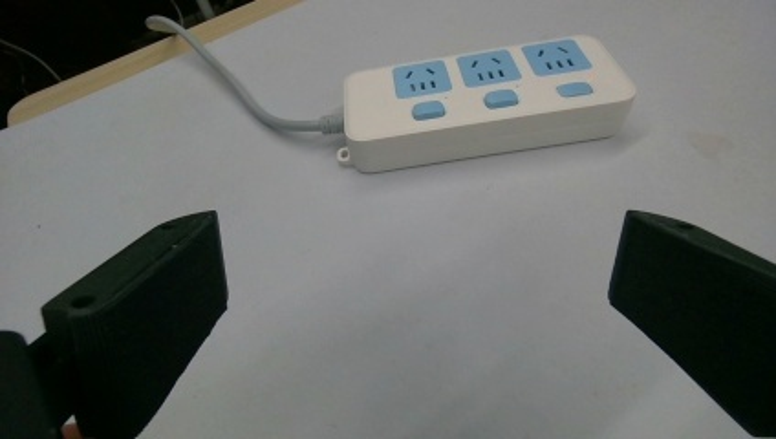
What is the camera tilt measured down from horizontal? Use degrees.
53
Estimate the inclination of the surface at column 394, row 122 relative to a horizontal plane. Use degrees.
1
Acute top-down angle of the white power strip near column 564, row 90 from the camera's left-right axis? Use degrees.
4
